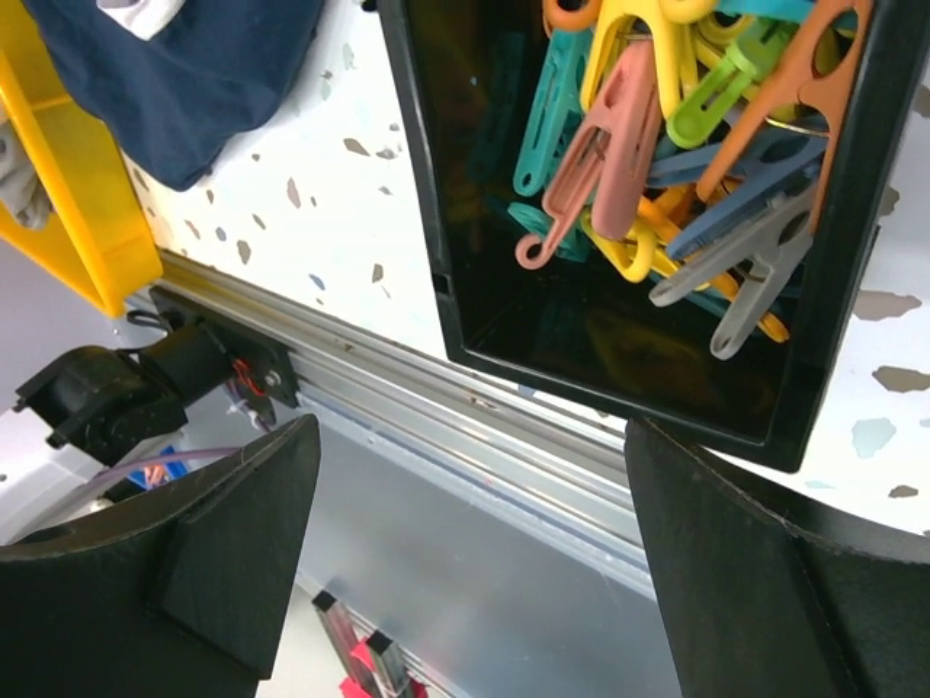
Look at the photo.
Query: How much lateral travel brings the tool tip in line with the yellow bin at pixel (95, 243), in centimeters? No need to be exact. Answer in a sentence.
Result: Measured left/right from the fingertips, the yellow bin at pixel (95, 243) sits 31 cm to the left.
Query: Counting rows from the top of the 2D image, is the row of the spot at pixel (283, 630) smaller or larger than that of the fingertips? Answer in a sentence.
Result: The row number is larger for the spot at pixel (283, 630).
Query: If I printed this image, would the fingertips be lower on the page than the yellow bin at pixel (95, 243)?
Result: Yes.
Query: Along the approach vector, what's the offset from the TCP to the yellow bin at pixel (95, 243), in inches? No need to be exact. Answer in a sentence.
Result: The remaining forward travel before the fingers are even with the yellow bin at pixel (95, 243) is 11 in.
